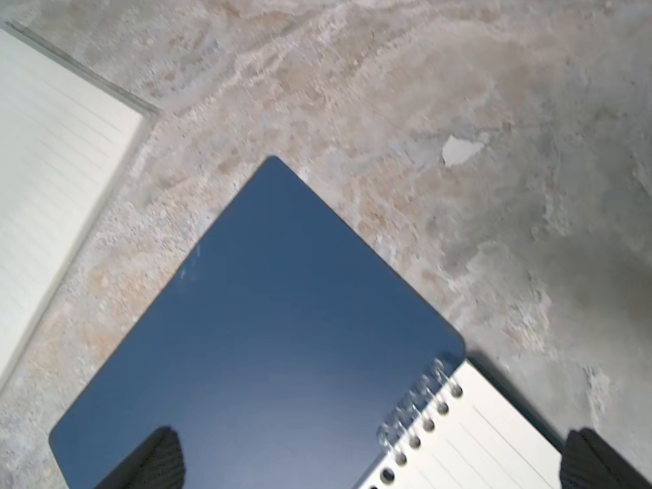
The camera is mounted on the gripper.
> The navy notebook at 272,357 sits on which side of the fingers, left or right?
Left
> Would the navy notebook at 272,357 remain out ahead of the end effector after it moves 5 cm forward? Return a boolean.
True
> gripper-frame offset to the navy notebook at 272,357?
Left by 4.7 cm, then down by 8.4 cm, then forward by 11.3 cm
